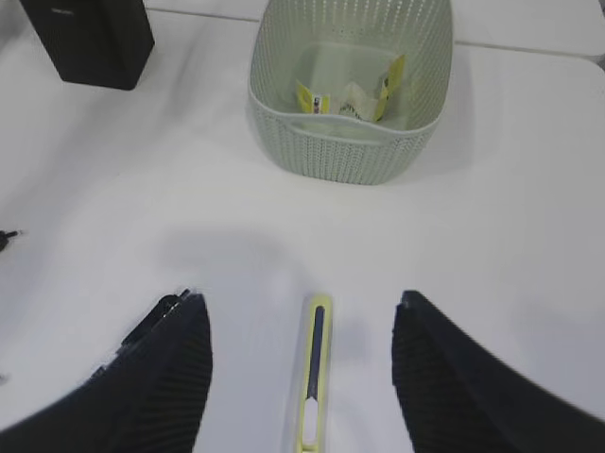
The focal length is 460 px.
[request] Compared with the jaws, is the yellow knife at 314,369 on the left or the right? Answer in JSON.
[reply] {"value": "right"}
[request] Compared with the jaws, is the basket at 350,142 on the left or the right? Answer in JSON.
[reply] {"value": "right"}
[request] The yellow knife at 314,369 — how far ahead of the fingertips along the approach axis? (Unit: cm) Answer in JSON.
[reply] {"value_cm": 14.4}
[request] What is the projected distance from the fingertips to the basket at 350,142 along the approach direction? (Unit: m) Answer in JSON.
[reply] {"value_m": 0.226}
